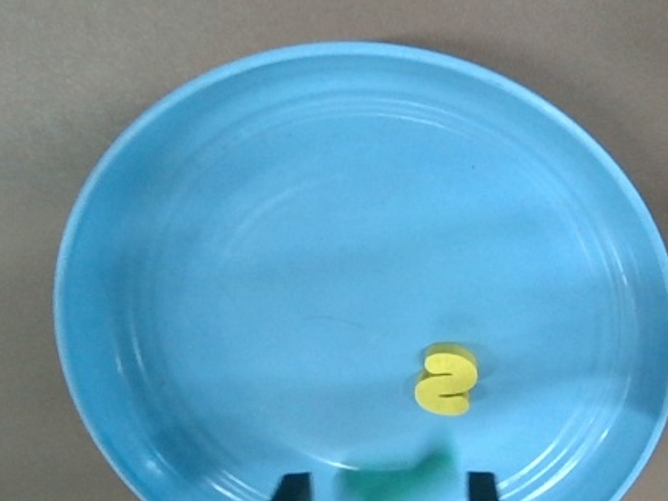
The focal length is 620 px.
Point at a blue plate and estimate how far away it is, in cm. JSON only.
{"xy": [325, 210], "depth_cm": 19.7}
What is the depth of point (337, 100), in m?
0.181
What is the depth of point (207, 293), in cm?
20.8
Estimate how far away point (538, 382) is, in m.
0.216
